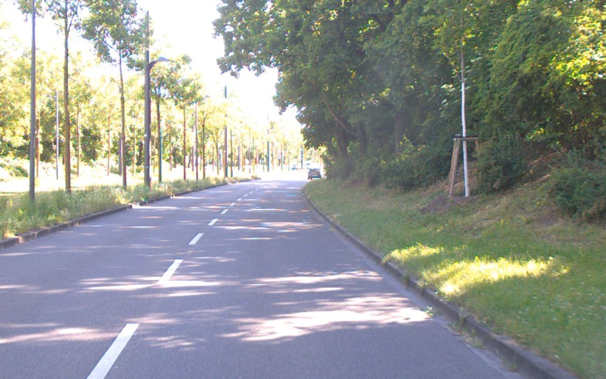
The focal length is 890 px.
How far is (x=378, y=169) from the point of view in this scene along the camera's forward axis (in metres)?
32.4

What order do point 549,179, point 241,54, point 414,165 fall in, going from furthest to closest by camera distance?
point 241,54, point 414,165, point 549,179

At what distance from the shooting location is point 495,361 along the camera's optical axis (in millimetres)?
7304

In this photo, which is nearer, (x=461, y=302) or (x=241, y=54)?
(x=461, y=302)

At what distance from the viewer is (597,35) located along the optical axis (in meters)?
17.2

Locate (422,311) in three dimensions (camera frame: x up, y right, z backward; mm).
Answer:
(-1262, 1303, -9772)

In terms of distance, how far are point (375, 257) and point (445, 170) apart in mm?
8439

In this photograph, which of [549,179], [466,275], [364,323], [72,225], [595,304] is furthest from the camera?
[72,225]

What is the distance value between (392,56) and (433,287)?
1349cm

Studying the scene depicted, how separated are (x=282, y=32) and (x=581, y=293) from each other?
1106 inches

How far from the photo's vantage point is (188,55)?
46.6m

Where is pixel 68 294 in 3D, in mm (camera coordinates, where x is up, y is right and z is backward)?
(-1187, -2779, -10438)

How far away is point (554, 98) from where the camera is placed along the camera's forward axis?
18.4 m

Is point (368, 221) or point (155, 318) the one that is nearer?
point (155, 318)

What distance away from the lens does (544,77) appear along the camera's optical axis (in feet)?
54.3

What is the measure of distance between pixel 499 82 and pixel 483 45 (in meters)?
1.83

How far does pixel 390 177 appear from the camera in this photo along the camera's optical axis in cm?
2660

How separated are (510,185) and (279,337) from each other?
450 inches

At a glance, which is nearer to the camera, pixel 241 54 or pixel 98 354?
pixel 98 354

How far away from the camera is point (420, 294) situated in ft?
36.5

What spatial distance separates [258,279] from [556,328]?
18.1ft

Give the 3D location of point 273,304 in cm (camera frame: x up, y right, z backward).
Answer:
(-123, -33, -1001)

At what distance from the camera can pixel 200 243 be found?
1775cm
